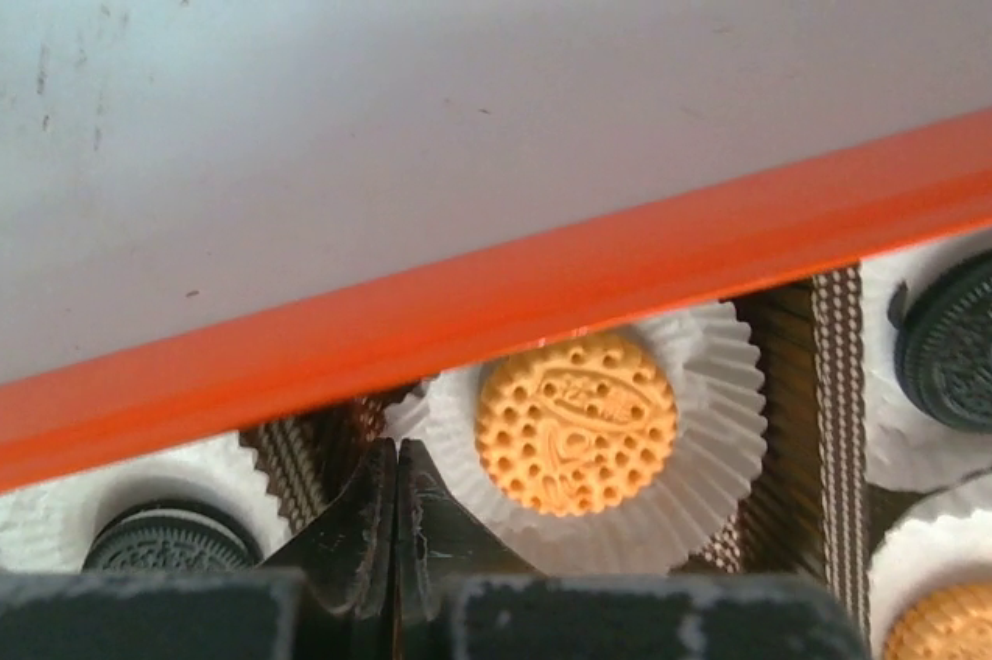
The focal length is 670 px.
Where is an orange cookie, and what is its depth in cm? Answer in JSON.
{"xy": [578, 405], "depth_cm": 15.8}
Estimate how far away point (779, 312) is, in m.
0.14
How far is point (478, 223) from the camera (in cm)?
15.6
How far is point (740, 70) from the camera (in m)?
0.15
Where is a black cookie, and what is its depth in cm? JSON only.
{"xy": [981, 326], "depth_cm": 16.0}
